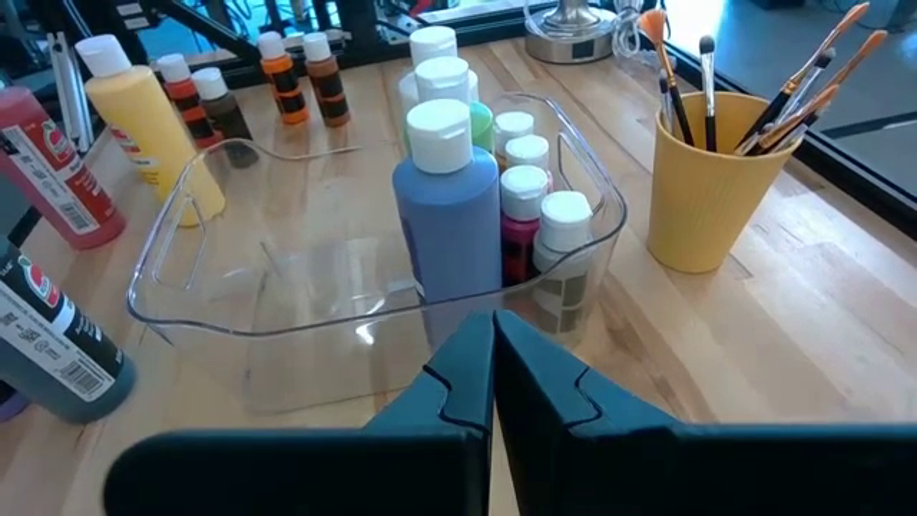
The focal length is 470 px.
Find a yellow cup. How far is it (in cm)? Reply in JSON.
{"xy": [711, 185], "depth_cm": 27.7}
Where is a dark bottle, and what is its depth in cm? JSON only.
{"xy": [323, 70], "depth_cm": 51.9}
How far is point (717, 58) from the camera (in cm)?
236.8
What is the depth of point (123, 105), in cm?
35.2
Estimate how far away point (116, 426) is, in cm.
29.2
